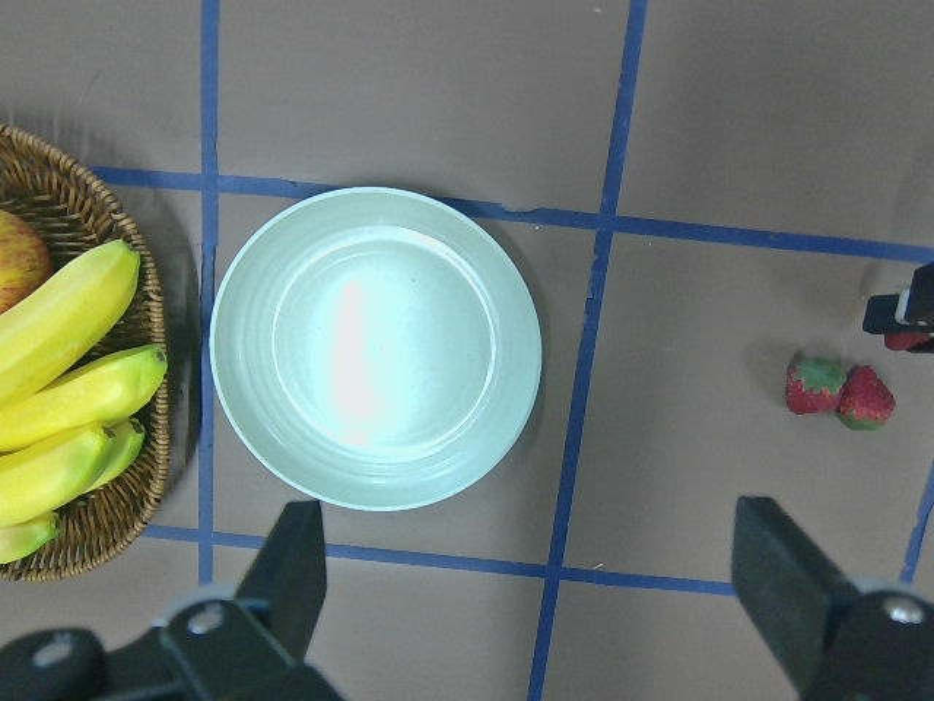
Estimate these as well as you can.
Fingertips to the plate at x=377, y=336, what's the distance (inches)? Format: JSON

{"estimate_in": 10.9}

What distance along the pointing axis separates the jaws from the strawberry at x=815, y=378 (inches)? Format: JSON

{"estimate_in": 9.8}

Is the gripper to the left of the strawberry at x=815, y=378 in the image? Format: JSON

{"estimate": true}

